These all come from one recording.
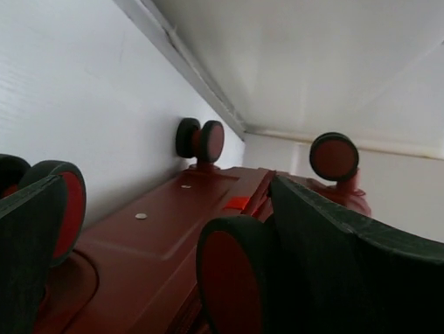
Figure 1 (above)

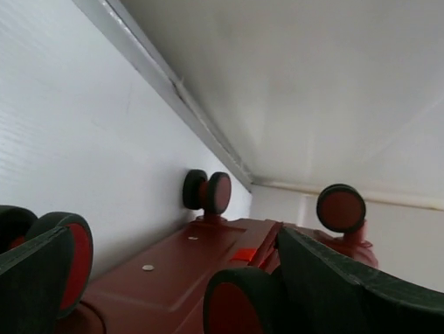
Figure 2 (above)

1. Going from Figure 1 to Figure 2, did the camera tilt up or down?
up
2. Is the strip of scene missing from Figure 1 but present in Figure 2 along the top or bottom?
top
